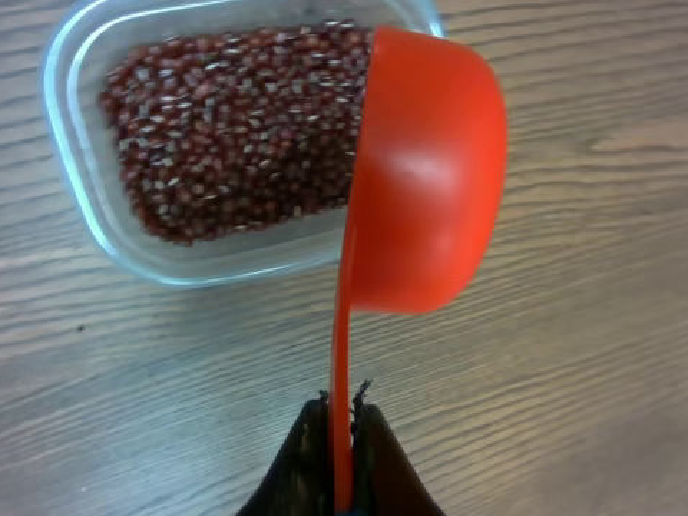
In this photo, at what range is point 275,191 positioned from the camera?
230 millimetres

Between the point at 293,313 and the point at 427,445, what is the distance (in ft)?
0.48

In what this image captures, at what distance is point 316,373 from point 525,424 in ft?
0.58

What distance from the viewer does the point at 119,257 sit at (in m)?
0.18

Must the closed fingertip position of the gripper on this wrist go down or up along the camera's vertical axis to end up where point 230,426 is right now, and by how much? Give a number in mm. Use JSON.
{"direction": "down", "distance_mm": 69}

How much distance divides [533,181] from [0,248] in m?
0.31

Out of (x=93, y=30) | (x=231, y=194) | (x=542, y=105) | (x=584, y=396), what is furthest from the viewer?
(x=584, y=396)

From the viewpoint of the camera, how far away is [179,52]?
20.6cm

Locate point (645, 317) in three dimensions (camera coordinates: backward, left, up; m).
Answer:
(-0.365, -0.242, -0.048)

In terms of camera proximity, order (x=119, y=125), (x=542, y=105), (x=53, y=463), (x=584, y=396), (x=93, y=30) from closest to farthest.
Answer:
(x=93, y=30), (x=119, y=125), (x=53, y=463), (x=542, y=105), (x=584, y=396)

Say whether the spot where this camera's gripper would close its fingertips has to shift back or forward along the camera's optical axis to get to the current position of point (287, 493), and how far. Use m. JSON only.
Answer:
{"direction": "back", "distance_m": 0.036}

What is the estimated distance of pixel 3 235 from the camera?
231 millimetres

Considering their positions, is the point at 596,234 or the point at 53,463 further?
the point at 596,234

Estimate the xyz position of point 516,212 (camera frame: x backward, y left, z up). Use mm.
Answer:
(-309, -116, 30)

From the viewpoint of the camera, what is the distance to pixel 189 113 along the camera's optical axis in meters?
0.21

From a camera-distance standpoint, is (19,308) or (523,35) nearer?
(19,308)

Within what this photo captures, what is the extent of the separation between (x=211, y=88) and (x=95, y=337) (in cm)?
14.8

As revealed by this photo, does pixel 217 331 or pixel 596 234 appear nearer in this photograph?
pixel 217 331

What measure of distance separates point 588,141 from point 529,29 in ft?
0.28

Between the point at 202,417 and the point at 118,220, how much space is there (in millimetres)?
146

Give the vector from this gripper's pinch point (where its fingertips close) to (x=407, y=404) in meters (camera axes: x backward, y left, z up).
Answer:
(-0.225, -0.043, -0.067)

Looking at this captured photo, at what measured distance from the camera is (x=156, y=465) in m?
0.28

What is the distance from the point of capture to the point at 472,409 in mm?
337

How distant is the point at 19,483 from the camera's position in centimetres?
26.1

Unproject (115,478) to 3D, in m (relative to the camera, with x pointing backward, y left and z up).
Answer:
(-0.275, 0.135, -0.130)

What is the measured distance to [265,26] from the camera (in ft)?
0.71

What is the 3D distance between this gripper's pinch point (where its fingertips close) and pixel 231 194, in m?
0.15
